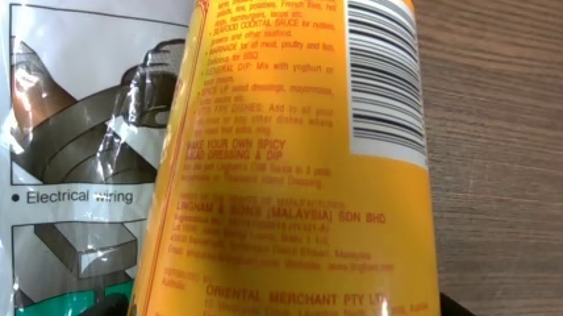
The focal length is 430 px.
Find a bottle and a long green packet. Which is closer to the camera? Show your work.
Bottle: at (284, 311), depth ≈ 6.2 cm
Long green packet: at (28, 19), depth ≈ 10.1 cm
Comparison: 6.2 < 10.1
Closer to the camera: bottle
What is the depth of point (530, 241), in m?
0.19
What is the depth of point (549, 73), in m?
0.18
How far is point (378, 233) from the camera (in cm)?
6.8
